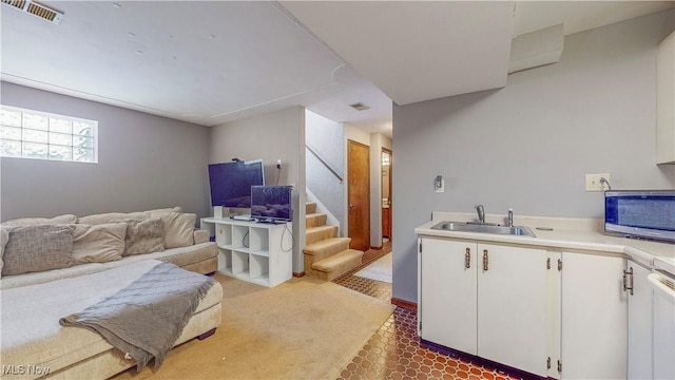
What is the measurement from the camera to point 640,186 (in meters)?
1.67

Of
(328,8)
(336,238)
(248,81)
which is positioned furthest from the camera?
(336,238)

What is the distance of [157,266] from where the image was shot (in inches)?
95.1

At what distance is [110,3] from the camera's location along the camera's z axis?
5.06 feet

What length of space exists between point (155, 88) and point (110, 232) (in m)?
1.72

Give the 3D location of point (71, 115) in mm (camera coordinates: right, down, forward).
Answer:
(-3284, -917, 3104)

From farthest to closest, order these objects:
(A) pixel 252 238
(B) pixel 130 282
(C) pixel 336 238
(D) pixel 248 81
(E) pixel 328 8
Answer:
(C) pixel 336 238
(A) pixel 252 238
(D) pixel 248 81
(B) pixel 130 282
(E) pixel 328 8

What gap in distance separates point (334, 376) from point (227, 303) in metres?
1.57

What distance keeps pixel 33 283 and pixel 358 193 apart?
4038mm

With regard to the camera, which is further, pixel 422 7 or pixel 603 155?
pixel 603 155

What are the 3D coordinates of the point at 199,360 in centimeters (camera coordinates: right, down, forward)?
(-97, 120, 178)

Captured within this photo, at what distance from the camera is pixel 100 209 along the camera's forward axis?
334 centimetres

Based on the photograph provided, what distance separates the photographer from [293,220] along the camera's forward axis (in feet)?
11.5

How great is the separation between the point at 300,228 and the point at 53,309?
230 cm

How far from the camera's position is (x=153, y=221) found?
3223mm

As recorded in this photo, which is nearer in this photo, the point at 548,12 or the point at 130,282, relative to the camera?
the point at 548,12

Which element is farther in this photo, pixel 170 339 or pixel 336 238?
pixel 336 238

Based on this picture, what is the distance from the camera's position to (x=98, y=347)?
1507 mm

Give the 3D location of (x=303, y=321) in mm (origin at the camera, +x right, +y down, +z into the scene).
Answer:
(-314, 1201, 2303)

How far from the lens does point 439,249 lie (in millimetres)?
1824

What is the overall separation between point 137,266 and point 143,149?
2.08 meters

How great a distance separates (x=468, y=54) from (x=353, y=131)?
316 cm

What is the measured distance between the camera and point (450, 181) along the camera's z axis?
233cm
